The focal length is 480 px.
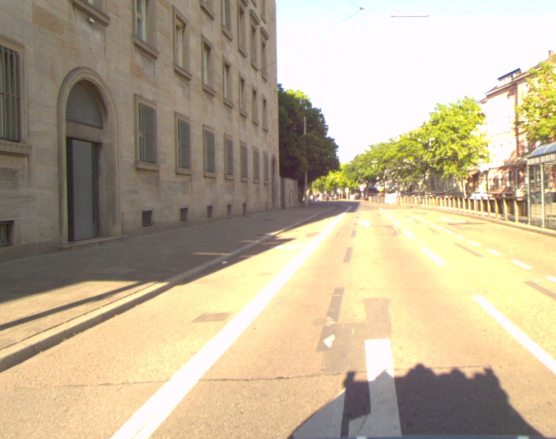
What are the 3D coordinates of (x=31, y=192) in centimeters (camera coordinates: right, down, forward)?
(-532, -63, 1183)

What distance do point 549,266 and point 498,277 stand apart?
1602 mm

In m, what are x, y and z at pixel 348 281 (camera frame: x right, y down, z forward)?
(1.39, 1.17, 8.96)

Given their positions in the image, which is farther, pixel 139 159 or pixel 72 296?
pixel 139 159

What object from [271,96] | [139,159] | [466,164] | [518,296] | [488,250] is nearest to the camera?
[518,296]

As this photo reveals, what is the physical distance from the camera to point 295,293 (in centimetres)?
817

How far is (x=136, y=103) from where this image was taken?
16.4m

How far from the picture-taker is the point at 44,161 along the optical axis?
12.3m

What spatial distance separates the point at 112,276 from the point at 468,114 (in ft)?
207

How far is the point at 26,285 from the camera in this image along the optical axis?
933cm

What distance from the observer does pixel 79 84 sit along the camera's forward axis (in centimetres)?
1369

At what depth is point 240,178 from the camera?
29130 mm

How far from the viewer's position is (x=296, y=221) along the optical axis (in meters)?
27.2

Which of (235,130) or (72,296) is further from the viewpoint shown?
(235,130)

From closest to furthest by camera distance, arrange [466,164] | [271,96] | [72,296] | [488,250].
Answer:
1. [72,296]
2. [488,250]
3. [271,96]
4. [466,164]

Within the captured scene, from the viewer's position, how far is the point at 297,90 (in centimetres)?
6158

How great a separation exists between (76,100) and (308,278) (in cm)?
850

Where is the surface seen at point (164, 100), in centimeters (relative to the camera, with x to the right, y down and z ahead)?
(-401, -446, 1867)

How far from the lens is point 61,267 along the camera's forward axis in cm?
1112

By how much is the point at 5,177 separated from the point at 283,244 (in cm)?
779

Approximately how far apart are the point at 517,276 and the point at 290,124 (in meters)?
54.9

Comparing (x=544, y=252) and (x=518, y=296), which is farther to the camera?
(x=544, y=252)

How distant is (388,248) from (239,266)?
432 centimetres
